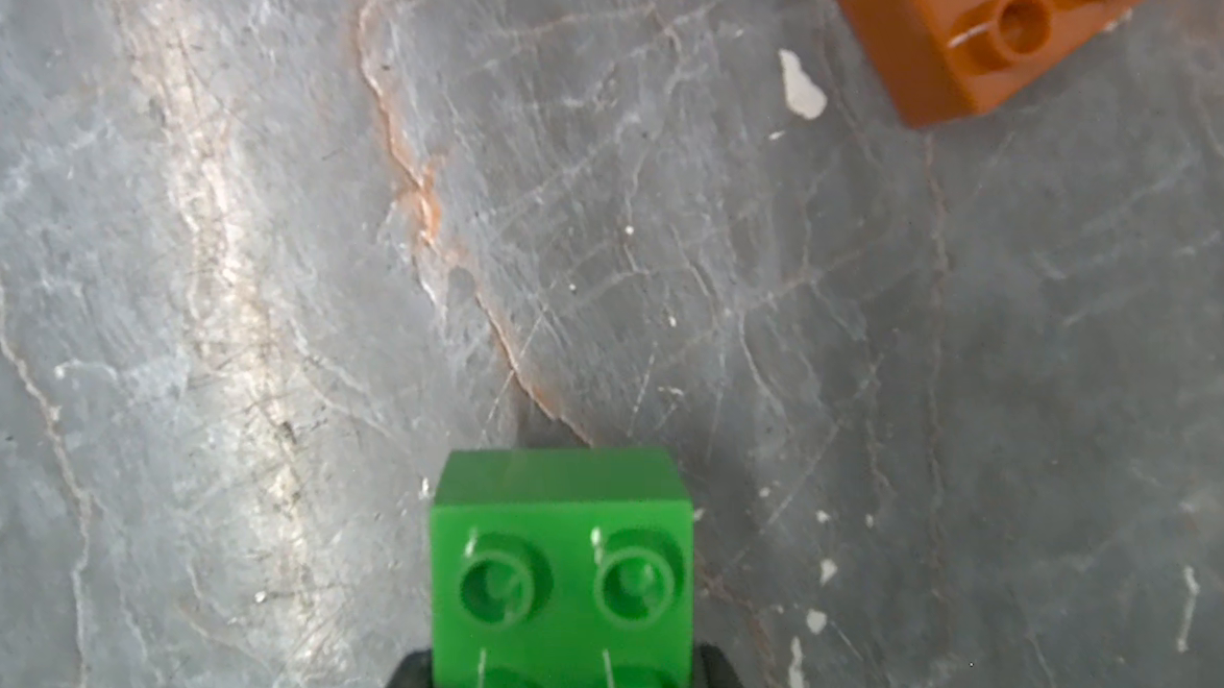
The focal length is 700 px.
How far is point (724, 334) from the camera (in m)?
0.12
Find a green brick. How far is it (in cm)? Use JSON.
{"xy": [560, 529], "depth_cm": 8.2}
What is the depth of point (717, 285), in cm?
12.0
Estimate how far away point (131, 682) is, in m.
0.12
